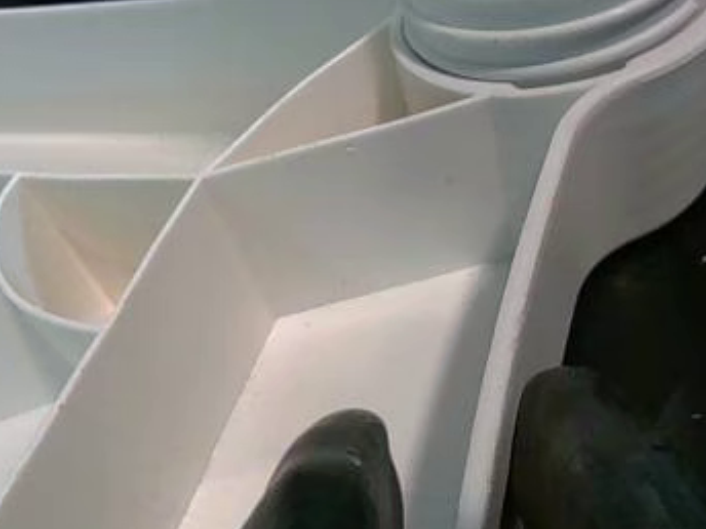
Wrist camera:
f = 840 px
- Report the depth value at point column 512, row 37.
- About 0.138 m.
- Quick one: point column 468, row 521 or point column 58, row 228, which is farther out from the camera?
- Point column 58, row 228.
- What's the front-to-back distance from point column 583, row 482 to point column 294, row 294, relative to the camera?
- About 0.101 m.
- Give me the depth of point column 364, row 292.
- About 0.169 m.
- Say whether point column 284, row 191 is located less than 0.077 m from the camera that shot this. Write 1 for yes and 0 for no.
- 0
